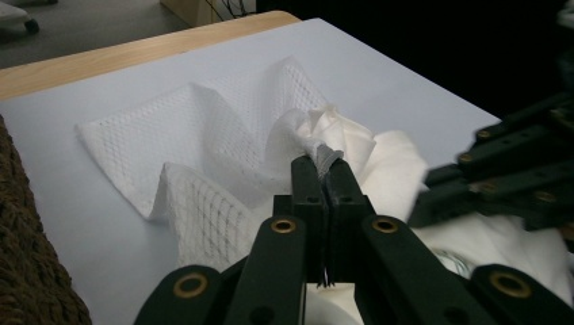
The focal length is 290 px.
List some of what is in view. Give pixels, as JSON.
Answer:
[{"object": "garment", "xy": [343, 136]}]

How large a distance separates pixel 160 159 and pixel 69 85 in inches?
6.08

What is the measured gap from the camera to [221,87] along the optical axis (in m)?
0.35

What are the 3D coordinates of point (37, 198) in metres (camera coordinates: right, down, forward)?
(-0.195, 0.028, 0.227)

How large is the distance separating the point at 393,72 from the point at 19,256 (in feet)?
1.46

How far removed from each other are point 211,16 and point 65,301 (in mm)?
1517

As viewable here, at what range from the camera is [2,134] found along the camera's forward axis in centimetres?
23.9

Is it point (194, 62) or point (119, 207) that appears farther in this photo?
point (194, 62)

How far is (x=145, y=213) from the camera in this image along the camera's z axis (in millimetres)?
229

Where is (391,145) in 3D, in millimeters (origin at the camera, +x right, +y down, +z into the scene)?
(62, -10, 174)

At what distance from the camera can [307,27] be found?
1.609 feet

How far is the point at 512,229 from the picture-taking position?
0.503ft

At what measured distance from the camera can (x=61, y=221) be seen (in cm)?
21.8

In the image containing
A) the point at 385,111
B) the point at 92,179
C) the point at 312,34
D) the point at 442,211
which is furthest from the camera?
the point at 312,34

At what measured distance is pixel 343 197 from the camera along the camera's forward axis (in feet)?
0.26

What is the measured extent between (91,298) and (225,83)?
9.99 inches

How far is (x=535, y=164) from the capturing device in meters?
0.16
